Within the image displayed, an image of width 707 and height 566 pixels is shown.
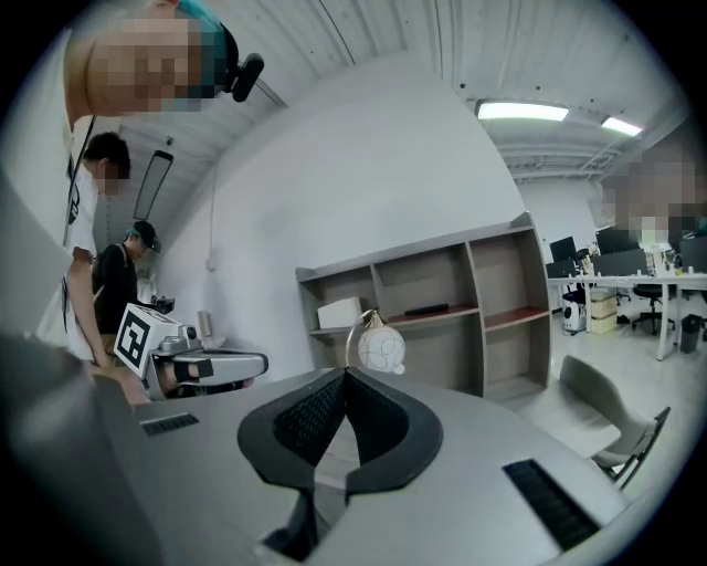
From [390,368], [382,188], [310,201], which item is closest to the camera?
[390,368]

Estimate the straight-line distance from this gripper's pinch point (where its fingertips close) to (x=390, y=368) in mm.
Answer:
367

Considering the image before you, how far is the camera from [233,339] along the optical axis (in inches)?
41.34

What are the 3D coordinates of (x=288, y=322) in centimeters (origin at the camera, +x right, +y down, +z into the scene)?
(-34.9, 21.5, 86.0)

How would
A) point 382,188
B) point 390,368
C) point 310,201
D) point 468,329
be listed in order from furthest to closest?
point 310,201 → point 382,188 → point 468,329 → point 390,368

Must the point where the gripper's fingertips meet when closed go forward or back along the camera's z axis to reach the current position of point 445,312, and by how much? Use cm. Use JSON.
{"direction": "forward", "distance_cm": 40.3}

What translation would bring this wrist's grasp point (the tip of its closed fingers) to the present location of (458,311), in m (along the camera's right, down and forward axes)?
(0.346, 0.039, 0.376)

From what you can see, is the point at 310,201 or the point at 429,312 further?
the point at 310,201

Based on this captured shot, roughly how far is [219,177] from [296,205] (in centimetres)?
123.0

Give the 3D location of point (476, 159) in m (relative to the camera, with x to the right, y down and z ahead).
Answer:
(0.552, -0.551, 0.548)

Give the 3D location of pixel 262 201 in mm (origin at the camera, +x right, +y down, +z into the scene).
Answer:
(-598, -532, 959)

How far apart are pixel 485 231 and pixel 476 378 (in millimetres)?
572

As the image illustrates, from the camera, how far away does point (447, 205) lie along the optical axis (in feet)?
1.976

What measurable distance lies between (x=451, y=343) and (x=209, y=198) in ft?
7.328

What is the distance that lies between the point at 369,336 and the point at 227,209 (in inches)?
57.97

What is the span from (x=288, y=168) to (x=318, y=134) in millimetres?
287

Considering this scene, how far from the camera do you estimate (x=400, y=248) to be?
0.657 metres

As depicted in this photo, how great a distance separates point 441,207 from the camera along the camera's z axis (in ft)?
2.008

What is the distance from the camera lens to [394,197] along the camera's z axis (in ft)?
2.226

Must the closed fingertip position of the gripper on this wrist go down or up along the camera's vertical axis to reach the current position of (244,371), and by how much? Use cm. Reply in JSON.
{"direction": "down", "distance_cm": 4.8}

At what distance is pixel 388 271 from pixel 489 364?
0.571 metres

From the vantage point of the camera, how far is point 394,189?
2.228 ft

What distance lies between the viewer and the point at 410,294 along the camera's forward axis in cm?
65.1

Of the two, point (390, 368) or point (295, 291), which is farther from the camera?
point (295, 291)

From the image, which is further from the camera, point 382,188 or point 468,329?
point 382,188

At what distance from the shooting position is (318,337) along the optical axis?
71.1 centimetres

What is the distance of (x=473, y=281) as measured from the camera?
46.2 centimetres
